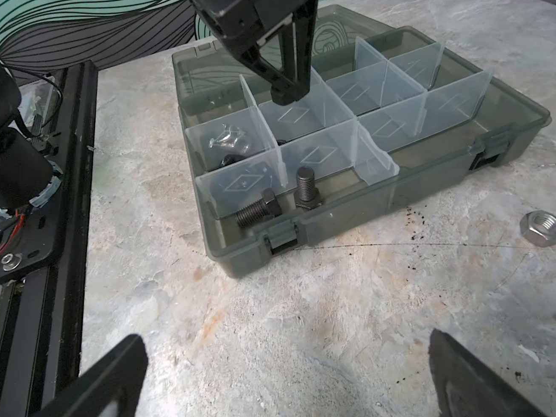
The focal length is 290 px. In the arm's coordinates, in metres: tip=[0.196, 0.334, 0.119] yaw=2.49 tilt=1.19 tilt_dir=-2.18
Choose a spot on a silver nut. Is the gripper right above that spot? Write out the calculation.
Silver nut: pixel (541, 226)
Going straight down, the gripper lands at: (298, 400)
Error right in the picture ~ 0.195 m
Error up in the picture ~ 0.099 m
Picture right, in the arm's axes = (cos(yaw), sin(yaw)) = (cos(2.49), sin(2.49)) = (-0.795, 0.606)
Picture up, in the arm's axes = (-sin(yaw), cos(yaw)) = (-0.606, -0.795)
Move = error right * picture right + error up * picture up = 0.195 * (-0.795, 0.606) + 0.099 * (-0.606, -0.795) = (-0.215, 0.039) m
New position = tip + move = (0.196, 0.334) + (-0.215, 0.039) = (-0.019, 0.373) m
Length of the move = sqrt((-0.215)**2 + 0.039**2) = 0.219 m
Lined up (within 0.02 m)? 0.219 >= 0.02, so no
